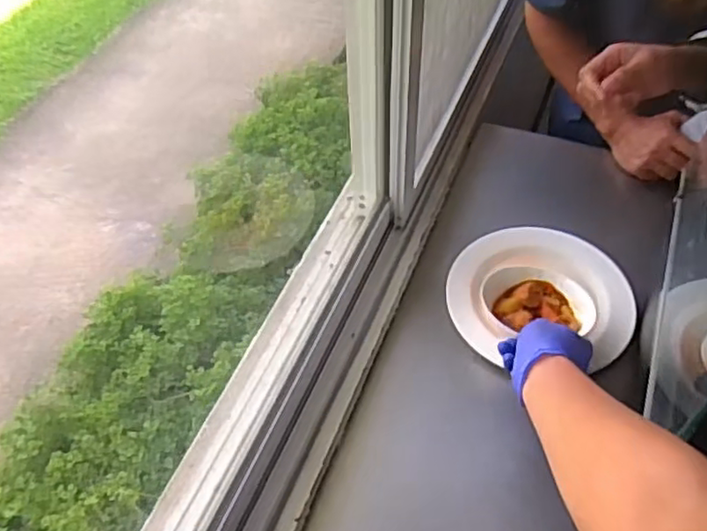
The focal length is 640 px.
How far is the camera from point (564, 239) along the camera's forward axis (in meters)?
0.89

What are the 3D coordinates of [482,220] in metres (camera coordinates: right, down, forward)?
(0.206, -0.072, 1.025)

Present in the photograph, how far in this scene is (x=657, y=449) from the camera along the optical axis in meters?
0.42

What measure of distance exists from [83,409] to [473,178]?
126.6cm

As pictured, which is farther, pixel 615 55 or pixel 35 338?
pixel 35 338

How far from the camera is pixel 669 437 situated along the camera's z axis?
439 millimetres

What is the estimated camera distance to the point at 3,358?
2292mm

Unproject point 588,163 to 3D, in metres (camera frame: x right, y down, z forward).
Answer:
(0.373, -0.163, 1.018)

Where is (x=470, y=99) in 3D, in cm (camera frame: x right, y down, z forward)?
(19.1, -27.1, 105.0)

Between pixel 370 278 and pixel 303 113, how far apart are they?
1620mm

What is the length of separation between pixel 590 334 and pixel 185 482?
52.2 centimetres

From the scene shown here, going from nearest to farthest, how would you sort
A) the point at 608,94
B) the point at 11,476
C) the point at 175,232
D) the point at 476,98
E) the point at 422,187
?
the point at 608,94
the point at 422,187
the point at 476,98
the point at 11,476
the point at 175,232

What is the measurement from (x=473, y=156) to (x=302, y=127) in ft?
4.43

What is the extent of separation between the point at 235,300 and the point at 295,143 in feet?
1.95

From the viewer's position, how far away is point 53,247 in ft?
8.42

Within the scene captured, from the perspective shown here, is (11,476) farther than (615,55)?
Yes

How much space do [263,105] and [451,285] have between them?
1.76 m

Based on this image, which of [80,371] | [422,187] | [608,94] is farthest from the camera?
[80,371]

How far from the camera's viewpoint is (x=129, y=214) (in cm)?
276.6

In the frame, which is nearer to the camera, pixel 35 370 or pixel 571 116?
pixel 571 116

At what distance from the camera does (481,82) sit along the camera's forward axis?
107.6 centimetres

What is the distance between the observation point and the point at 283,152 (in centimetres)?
223.9

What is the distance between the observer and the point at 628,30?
3.129 ft
